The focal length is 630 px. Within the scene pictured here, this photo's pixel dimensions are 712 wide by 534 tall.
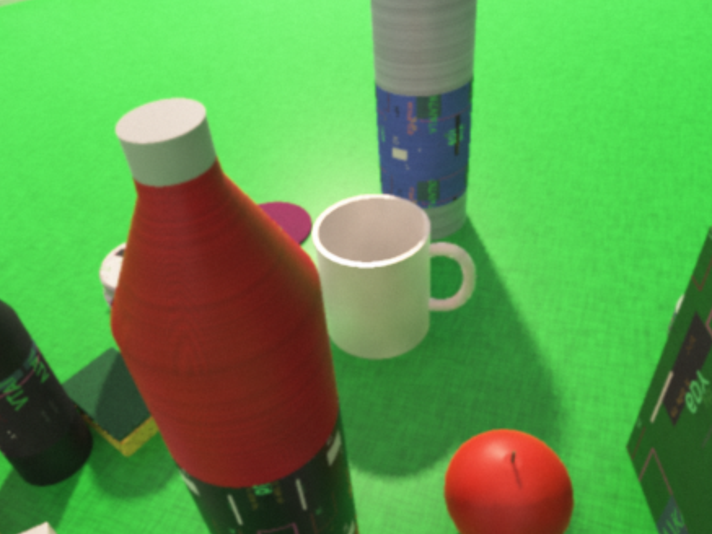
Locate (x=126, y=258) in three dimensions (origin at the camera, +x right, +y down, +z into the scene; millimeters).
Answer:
(-85, -3, 230)

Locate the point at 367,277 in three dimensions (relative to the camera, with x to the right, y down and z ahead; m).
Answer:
(0.008, 0.008, 0.473)

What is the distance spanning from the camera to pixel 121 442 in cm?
46.0

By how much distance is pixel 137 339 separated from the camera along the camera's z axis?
0.750 ft

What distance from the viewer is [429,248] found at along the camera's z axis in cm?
49.9

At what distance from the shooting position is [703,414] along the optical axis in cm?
34.0

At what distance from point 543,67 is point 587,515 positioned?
68.1cm

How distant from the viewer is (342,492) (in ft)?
1.08

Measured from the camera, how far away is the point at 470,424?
475 mm

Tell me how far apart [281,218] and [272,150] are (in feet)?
0.52

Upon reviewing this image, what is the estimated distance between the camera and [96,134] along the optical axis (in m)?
0.89

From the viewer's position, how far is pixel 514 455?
36.3 cm

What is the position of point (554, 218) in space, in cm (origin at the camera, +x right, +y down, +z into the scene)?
(20.0, -4.7, 65.8)

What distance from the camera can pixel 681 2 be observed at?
41.42 inches
